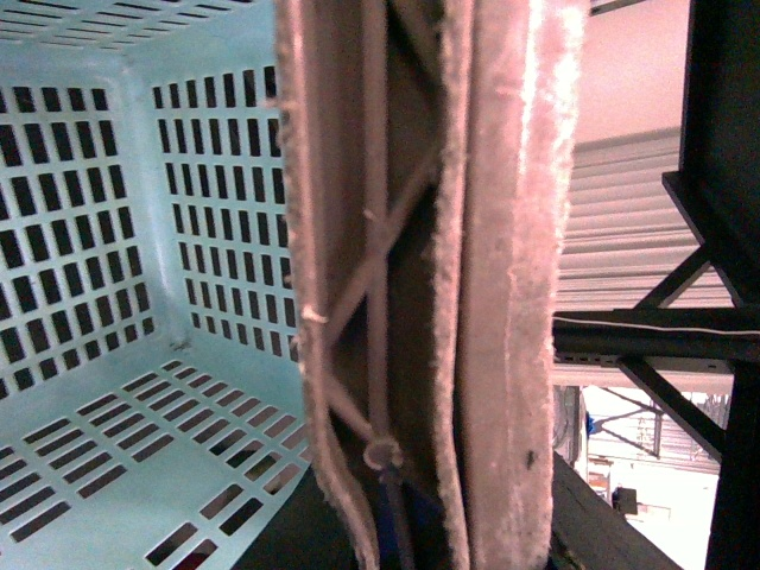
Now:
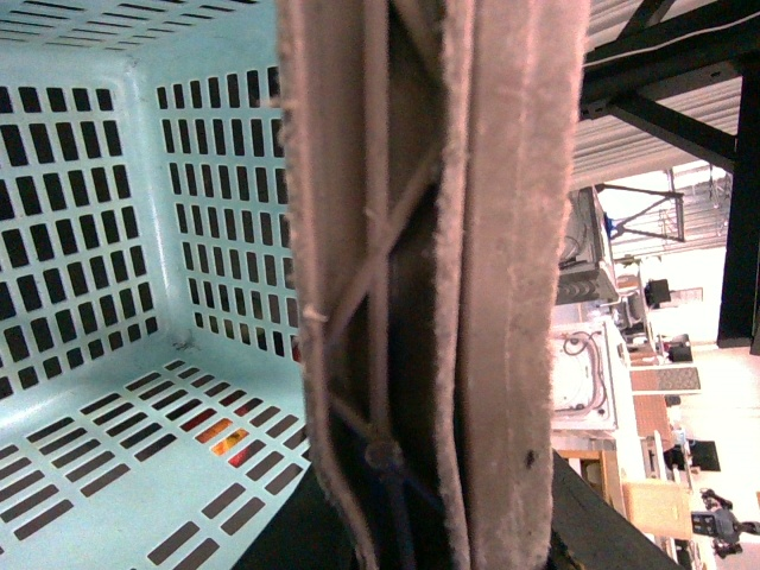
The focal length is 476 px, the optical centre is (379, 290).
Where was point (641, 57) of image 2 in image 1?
[651, 332]
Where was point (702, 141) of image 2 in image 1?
[693, 422]
